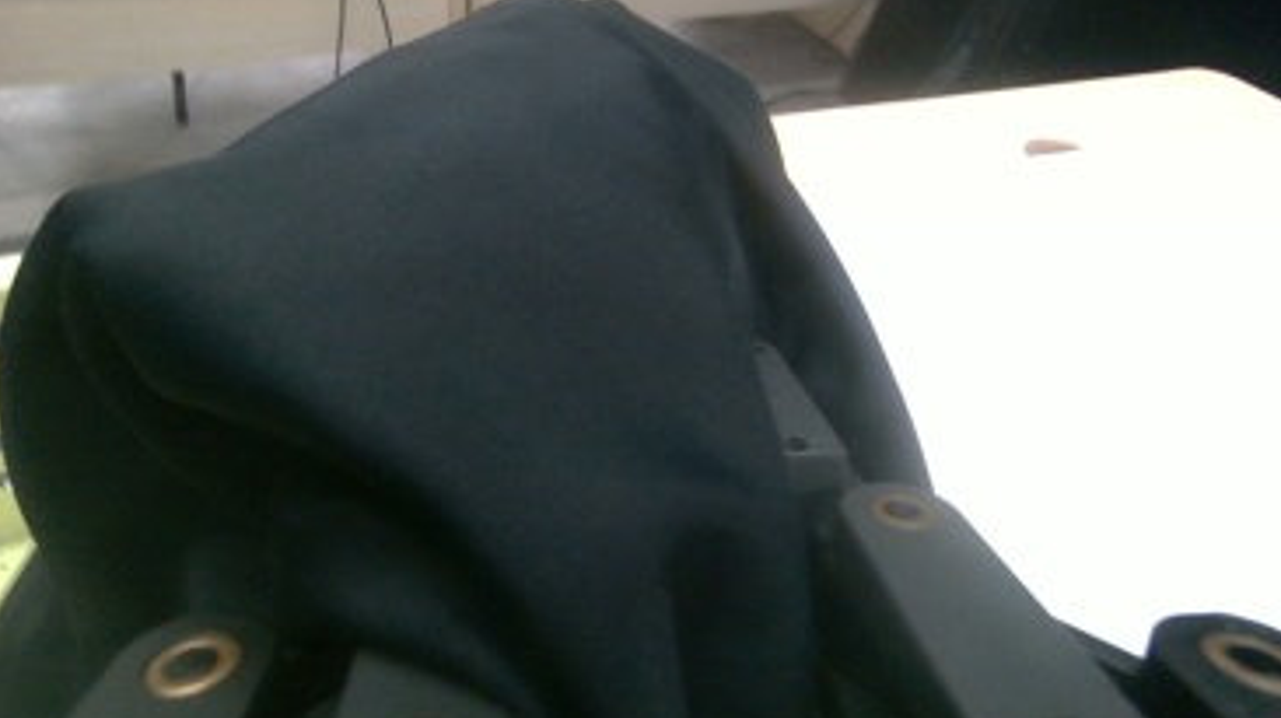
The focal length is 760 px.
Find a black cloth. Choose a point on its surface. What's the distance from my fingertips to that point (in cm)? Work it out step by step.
Where the fingertips would meet: pixel (632, 397), depth ≈ 11.4 cm
Black cloth: pixel (383, 408), depth ≈ 6.4 cm
Ahead = object depth - fingertip depth = 6.4 - 11.4 = -5.0 cm
Right of the fingertips ≈ -2.5 cm
Down from the fingertips ≈ -0.2 cm
Total distance = √(ahead² + right² + down²) = √((-5.0)² + (-2.5)² + (-0.2)²) = 5.6 cm
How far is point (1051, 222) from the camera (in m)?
0.380
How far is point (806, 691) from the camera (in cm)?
7.1
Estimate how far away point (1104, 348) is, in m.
0.317
